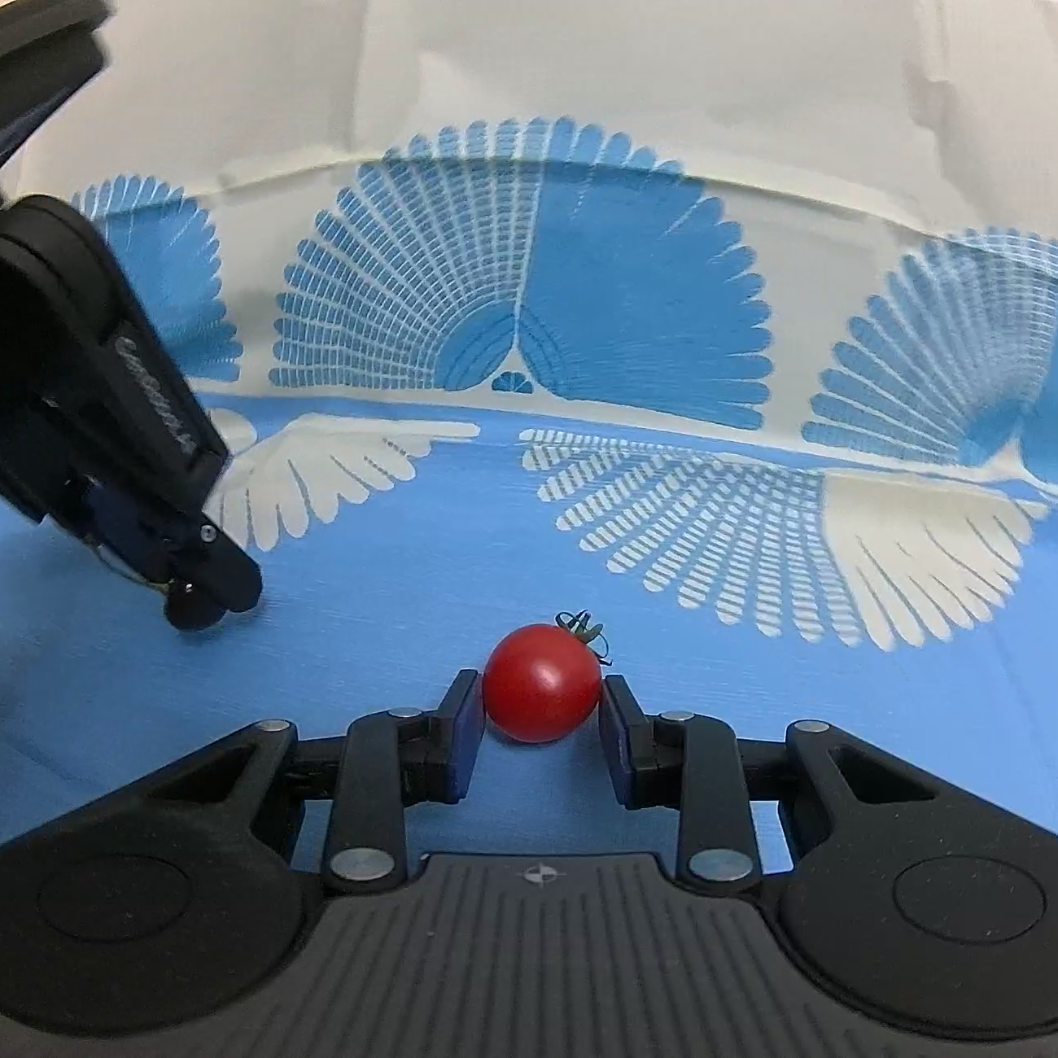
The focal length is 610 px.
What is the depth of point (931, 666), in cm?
17.9
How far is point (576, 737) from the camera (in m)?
0.17
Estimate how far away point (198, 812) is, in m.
0.06
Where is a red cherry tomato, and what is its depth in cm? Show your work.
Position in the image: (543, 682)
Edges: (535, 624), (558, 739)
Span in pixels = sqrt((558 - 535)**2 + (739 - 624)**2) = 117 px
Real span ~ 2.8 cm
Distance from the camera = focal length * real span / span in pixels = 610 * 2.8 / 117 = 14.6 cm
